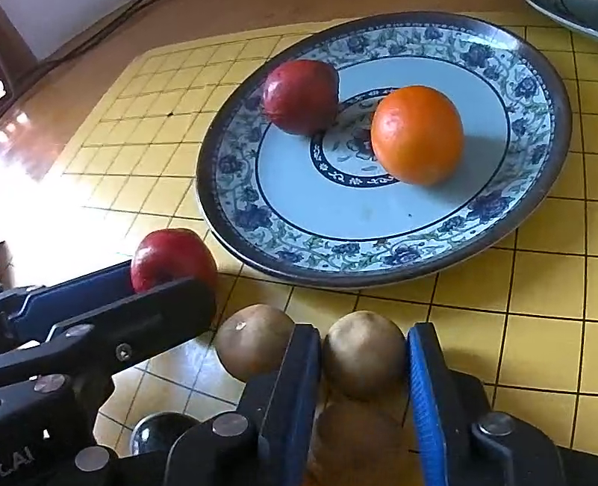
Question: What is the Euclidean distance between the brown kiwi located at (364, 352) and the spot at (149, 371)?
Options: 11.3 inches | 6.3 inches | 3.5 inches | 1.9 inches
Answer: 3.5 inches

Question: What is the Euclidean distance between the spot at (207, 166) and the spot at (587, 7)?
Options: 4.9 inches | 3.0 inches | 12.7 inches | 7.9 inches
Answer: 7.9 inches

Question: What is the Euclidean distance between the spot at (594, 369) and the patterned plate located at (522, 195)?
Options: 1.3 inches | 0.7 inches | 0.4 inches | 2.3 inches
Answer: 2.3 inches

